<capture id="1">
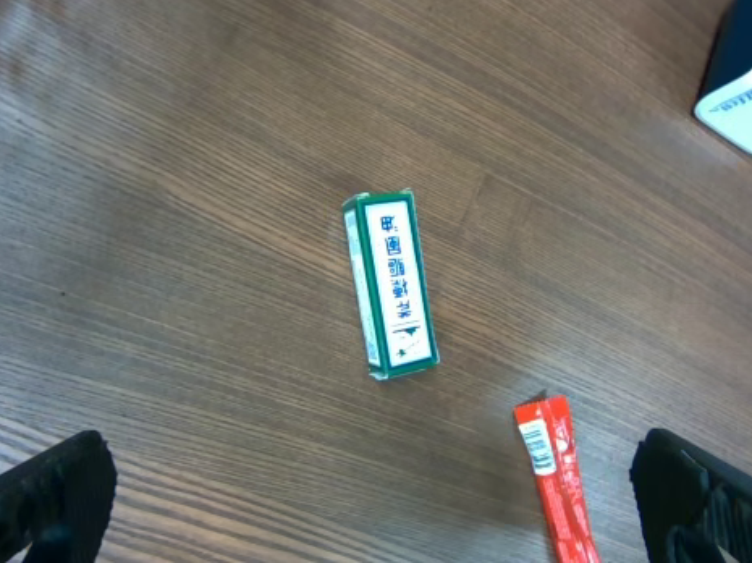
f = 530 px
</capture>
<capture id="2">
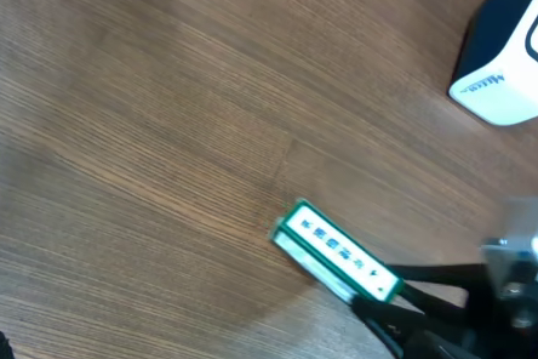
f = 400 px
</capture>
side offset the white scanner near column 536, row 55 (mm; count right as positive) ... +275
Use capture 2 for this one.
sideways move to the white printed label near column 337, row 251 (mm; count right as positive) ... +90
